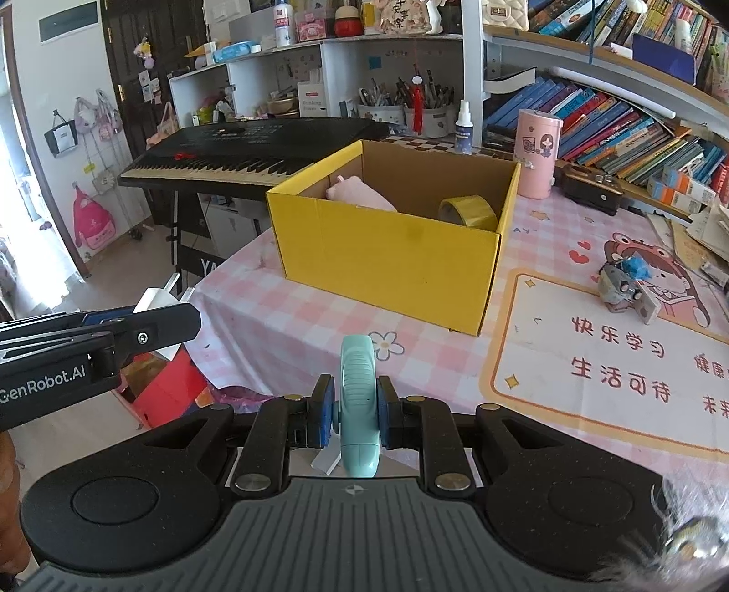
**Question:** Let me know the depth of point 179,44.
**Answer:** 116.6 cm.

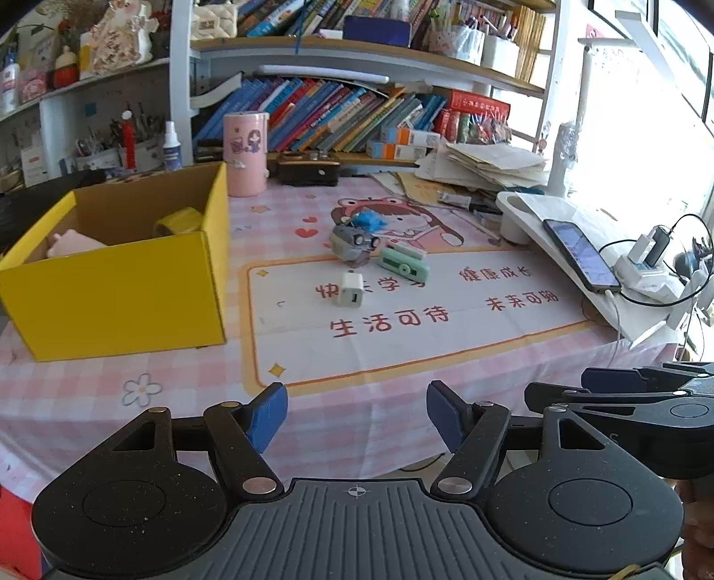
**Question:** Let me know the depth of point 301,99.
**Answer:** 67.0 cm.

